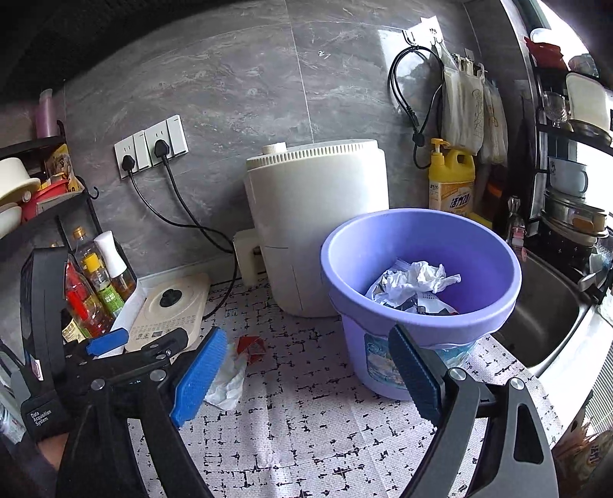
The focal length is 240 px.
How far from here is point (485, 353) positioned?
0.237 m

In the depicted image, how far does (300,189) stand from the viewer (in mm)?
263

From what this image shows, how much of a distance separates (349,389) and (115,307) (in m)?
0.505

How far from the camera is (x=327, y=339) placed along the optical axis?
0.335m

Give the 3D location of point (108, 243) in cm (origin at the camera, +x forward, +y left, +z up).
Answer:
(38.4, 43.9, 4.2)

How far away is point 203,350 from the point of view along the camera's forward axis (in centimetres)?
9.0

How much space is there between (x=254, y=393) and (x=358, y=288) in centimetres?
19.2

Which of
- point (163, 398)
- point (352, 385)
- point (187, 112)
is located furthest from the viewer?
point (187, 112)

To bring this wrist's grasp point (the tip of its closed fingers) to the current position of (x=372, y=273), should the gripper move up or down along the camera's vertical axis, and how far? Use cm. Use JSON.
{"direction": "up", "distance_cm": 2.3}

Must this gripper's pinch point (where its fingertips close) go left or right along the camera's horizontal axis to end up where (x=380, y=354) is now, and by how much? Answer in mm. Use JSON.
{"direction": "right", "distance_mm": 61}

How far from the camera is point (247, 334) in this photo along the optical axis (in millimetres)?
368

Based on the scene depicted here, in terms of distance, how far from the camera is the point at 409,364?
0.285 ft

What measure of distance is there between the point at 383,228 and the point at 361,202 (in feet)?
0.136

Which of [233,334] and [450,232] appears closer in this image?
[450,232]

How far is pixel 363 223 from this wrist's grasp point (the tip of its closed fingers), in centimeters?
17.3

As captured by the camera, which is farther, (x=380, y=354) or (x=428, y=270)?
(x=428, y=270)

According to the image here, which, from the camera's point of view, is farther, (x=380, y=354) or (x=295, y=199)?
(x=295, y=199)

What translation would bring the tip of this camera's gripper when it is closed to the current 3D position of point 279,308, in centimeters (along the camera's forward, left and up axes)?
(28.2, 4.9, -4.6)

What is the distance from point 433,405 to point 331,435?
20.2 cm

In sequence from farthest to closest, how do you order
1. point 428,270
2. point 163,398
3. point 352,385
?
1. point 352,385
2. point 428,270
3. point 163,398

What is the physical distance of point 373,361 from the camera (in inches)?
7.69

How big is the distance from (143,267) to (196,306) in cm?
23.4

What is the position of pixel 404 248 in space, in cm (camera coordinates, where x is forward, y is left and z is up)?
(28.3, -12.5, 1.9)

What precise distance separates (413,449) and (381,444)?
37mm

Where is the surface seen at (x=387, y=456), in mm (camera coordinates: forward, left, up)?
(170, -84, -200)

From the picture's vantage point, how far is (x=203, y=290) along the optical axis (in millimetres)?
453

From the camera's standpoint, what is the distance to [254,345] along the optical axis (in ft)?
1.060
